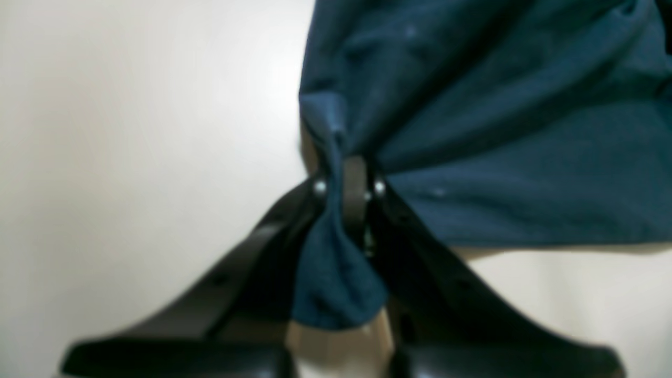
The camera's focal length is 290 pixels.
- distance from camera to point [160, 229]: 11.1 centimeters
- camera range to point [584, 166]: 12.8 centimeters
- estimated depth of point [332, 179]: 10.7 centimeters
- depth at point [94, 92]: 12.0 centimeters
- estimated depth of point [665, 329]: 13.0 centimeters
- straight-line distance point [332, 179] to point [538, 312]: 10.9 centimeters
